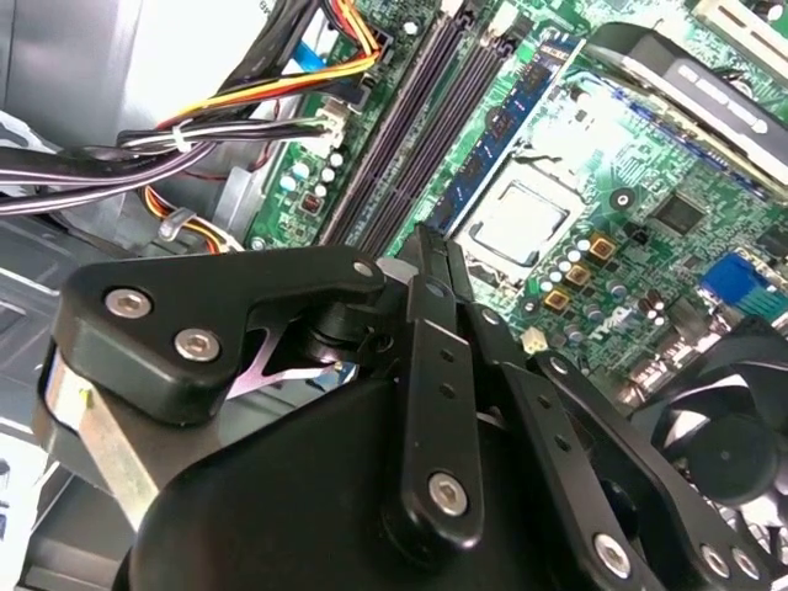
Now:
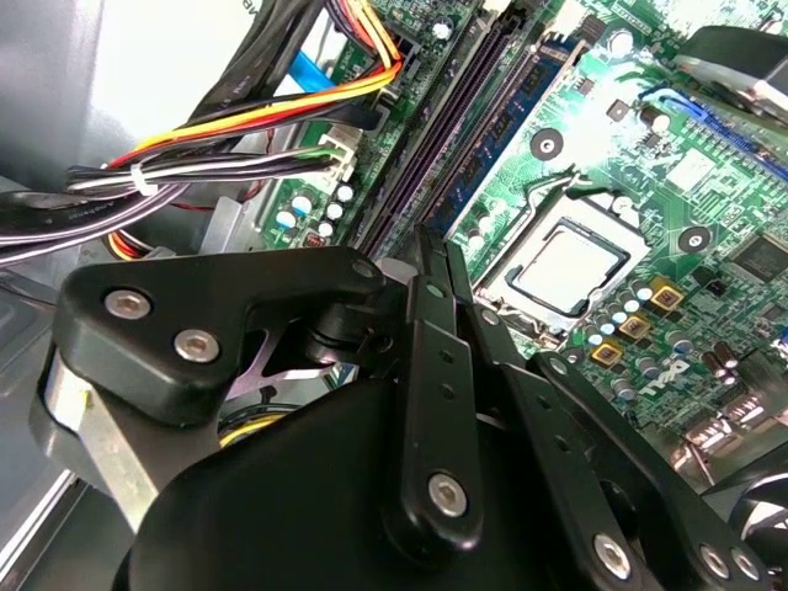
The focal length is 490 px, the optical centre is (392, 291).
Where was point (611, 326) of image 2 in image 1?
[558, 274]
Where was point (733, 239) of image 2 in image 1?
[653, 198]
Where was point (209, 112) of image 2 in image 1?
[233, 85]
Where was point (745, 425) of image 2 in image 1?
[677, 363]
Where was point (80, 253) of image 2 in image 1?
[122, 205]
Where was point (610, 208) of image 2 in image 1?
[551, 172]
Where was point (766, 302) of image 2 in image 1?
[685, 253]
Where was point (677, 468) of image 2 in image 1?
[623, 403]
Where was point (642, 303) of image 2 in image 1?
[583, 254]
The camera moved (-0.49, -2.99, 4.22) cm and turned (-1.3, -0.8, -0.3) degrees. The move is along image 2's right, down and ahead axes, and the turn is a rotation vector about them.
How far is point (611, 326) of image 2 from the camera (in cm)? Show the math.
In image 1: (558, 274)
Lens distortion: small
Corrected for the turn = (558, 274) rotated by (1.3, 0.8, 0.3) degrees = (566, 264)
Parallax in y = 264 − 326 = -62 px
Pixels from centre = 264 − 291 = -27 px
Depth = (focal length × move down − pixels from centre × move ahead) / parallax = (490 × (-2.99) − (-27) × 4.22) / (-62) = (-1465.1 − (-113.94)) / (-62) = -1351.16 / (-62) = 21.8 cm
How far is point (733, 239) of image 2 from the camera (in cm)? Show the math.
In image 1: (653, 198)
Lens distortion: small
Corrected for the turn = (653, 198) rotated by (1.3, 0.8, 0.3) degrees = (664, 187)
Parallax in x = 664 − 733 = -69 px
Pixels from centre = 664 − 392 = 272 px
Depth = (focal length × move right − pixels from centre × move ahead) / parallax = (490 × (-0.49) − 272 × 4.22) / (-69) = (-240.1 − 1147.84) / (-69) = -1387.94 / (-69) = 20.1 cm
